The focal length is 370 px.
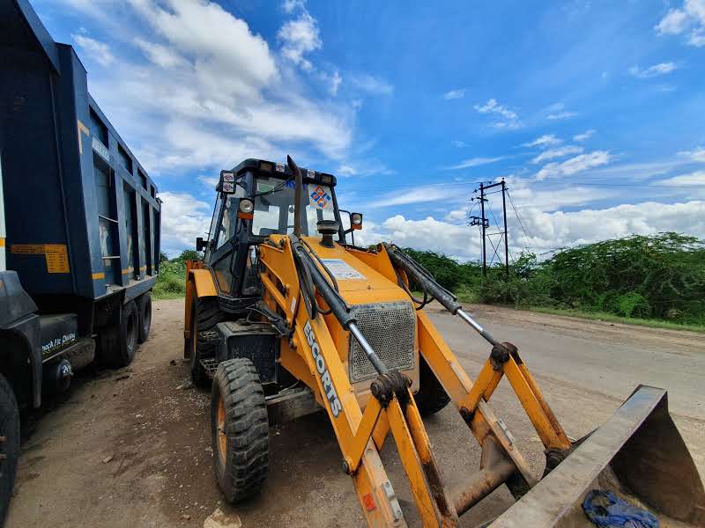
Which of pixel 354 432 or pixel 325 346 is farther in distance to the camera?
pixel 325 346

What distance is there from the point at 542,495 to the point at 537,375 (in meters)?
4.11

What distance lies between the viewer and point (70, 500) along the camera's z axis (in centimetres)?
252

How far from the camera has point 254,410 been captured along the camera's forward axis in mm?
2404

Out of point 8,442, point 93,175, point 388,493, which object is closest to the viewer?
point 388,493

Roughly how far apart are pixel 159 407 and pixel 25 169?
2.65 metres

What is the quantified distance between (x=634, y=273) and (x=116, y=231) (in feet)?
46.1

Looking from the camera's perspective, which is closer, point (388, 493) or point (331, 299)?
point (388, 493)

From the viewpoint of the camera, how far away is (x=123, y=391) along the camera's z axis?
455 centimetres

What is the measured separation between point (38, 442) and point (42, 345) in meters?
1.02

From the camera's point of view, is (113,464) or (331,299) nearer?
(331,299)

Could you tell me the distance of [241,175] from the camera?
452 centimetres

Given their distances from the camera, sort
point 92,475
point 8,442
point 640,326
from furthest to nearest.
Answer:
point 640,326, point 92,475, point 8,442

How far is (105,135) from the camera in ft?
14.0

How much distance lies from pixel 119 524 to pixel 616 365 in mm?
6485

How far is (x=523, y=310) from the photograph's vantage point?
12195 millimetres

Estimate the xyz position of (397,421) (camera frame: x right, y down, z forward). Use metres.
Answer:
(0.21, 0.74, 1.72)

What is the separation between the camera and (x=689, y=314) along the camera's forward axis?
10.6 meters

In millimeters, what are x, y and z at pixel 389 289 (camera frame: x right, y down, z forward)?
(323, 217, 3170)

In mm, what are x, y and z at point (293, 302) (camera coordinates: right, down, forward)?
(-481, 310, 2967)

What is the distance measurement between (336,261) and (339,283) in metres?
0.50

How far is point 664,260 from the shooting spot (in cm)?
1145

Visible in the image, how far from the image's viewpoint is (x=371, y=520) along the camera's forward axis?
70.1 inches
